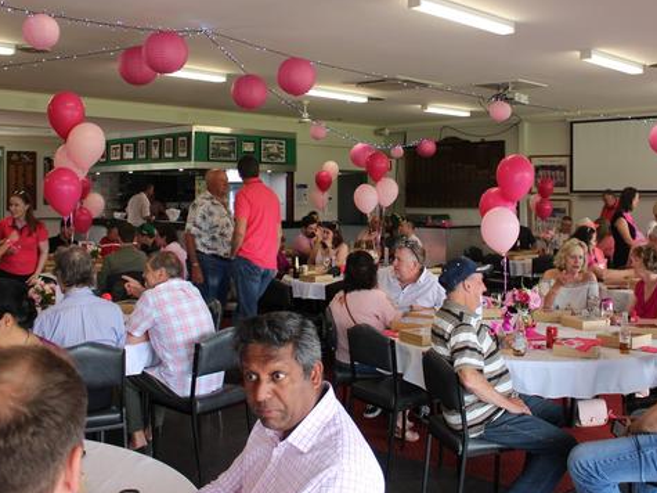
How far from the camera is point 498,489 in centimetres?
434

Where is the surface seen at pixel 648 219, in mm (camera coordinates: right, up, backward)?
(5842, 493, -14323)

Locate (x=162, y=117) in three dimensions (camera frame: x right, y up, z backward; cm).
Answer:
(-276, 215, -1312)

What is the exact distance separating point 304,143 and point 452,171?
3212mm

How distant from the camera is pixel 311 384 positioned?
2.17 meters

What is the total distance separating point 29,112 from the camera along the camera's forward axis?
11766 mm

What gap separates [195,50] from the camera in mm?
8249

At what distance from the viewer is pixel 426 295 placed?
225 inches

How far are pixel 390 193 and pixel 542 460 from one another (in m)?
6.95

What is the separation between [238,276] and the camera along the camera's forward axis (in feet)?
22.1

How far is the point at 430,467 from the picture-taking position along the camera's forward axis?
476 centimetres

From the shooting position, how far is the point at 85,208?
9564 mm

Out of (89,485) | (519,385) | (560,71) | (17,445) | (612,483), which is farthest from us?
(560,71)

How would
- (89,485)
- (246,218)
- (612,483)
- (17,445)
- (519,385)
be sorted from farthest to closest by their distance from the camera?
(246,218) > (519,385) > (612,483) > (89,485) > (17,445)

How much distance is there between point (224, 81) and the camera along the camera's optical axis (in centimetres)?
1012

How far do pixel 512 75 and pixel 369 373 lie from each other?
20.3 ft

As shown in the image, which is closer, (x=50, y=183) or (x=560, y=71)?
(x=50, y=183)

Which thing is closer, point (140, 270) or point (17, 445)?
point (17, 445)

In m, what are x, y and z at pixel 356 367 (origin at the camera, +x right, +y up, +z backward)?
(0.18, -0.78, -5.04)

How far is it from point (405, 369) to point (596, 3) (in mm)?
3685

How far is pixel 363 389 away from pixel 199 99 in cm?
830

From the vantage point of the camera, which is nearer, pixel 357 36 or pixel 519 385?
pixel 519 385

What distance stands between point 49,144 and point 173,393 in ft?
50.9
